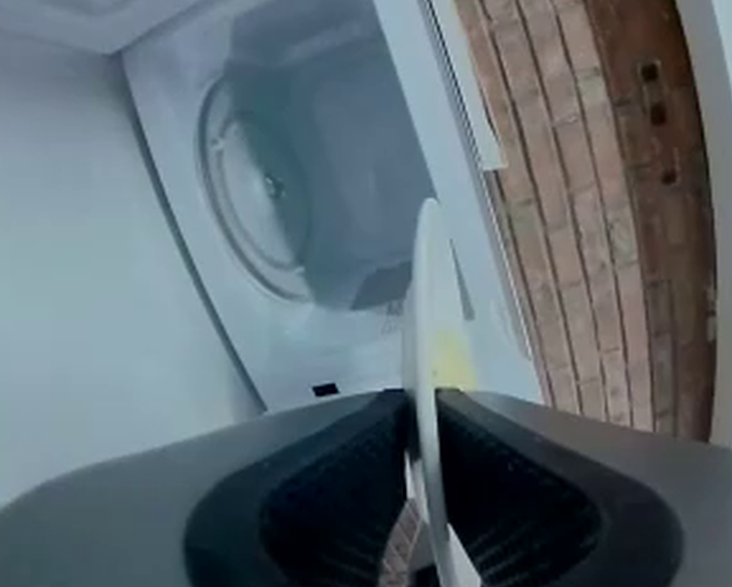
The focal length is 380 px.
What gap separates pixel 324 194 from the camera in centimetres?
51.0

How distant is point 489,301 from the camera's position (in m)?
0.273

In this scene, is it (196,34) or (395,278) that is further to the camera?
(395,278)

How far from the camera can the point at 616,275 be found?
2.117ft

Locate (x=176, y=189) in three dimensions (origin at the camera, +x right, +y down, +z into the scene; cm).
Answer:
(-15.3, -7.7, 28.8)

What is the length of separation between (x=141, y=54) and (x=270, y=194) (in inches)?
7.33

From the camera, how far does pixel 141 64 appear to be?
250mm

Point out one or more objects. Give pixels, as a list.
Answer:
- plate [425, 308]

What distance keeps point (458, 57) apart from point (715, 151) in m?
0.572

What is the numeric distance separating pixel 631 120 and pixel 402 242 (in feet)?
1.506

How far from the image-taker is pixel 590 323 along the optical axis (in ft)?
2.292

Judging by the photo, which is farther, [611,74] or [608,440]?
[611,74]

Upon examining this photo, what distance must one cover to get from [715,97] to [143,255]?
76.5 cm

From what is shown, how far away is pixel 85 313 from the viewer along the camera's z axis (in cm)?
23.0

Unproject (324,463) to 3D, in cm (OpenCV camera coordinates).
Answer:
(-0.9, 3.5, 8.0)

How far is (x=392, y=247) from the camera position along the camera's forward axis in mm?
523

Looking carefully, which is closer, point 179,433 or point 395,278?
point 179,433

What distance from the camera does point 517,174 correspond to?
59.8 cm
